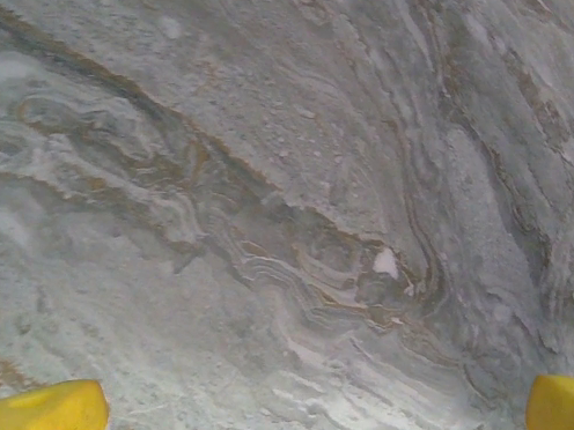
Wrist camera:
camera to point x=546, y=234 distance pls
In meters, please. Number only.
0.397
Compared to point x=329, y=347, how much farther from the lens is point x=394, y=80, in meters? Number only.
0.053
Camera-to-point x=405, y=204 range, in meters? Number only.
0.299
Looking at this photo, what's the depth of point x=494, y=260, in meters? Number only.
0.349
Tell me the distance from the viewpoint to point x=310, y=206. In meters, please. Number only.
0.257
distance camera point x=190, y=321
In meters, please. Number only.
0.212
